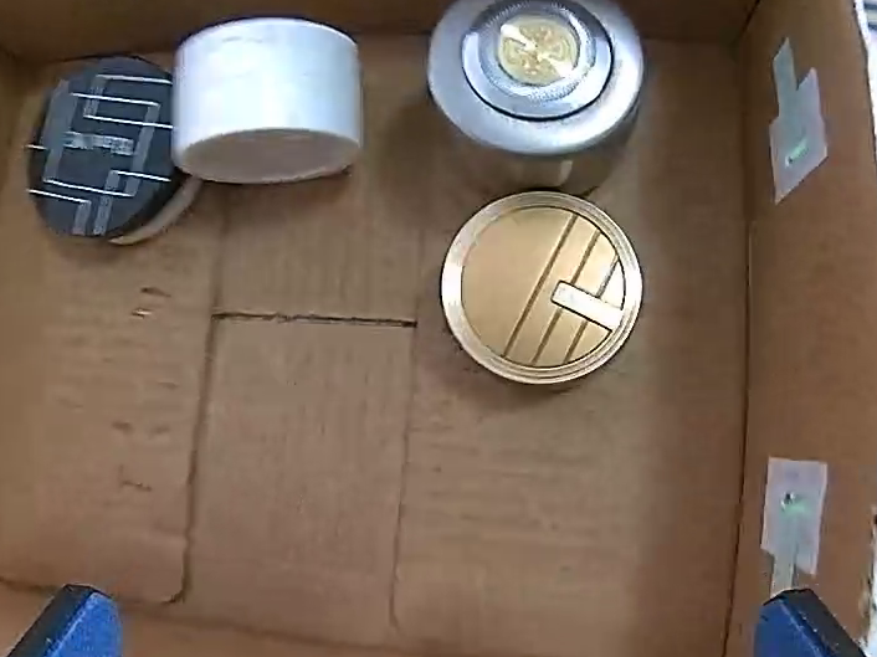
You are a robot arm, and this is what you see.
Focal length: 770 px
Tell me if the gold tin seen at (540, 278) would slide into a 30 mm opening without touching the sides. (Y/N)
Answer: N.
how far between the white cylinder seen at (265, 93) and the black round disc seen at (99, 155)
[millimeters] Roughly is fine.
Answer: 82
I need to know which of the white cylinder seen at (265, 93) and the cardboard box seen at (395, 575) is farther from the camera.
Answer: cardboard box
